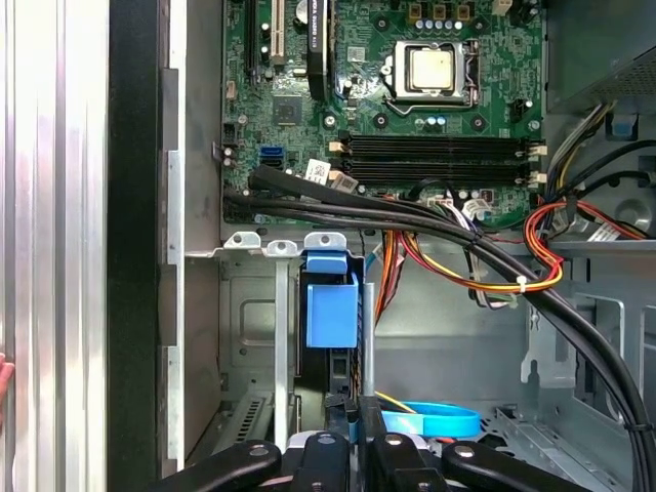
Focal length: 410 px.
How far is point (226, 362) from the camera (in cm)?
31.8
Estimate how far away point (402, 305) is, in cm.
32.7
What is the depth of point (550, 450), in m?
0.26
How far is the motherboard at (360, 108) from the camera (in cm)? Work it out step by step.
Real size ≈ 24.3 cm
Edge pixels: (224, 104), (540, 114)
Size in the image = √((540 - 224)² + (114 - 104)²) = 316 px
Depth = focal length · real size / size in the image = 410 · 24.3 / 316 = 31.5 cm
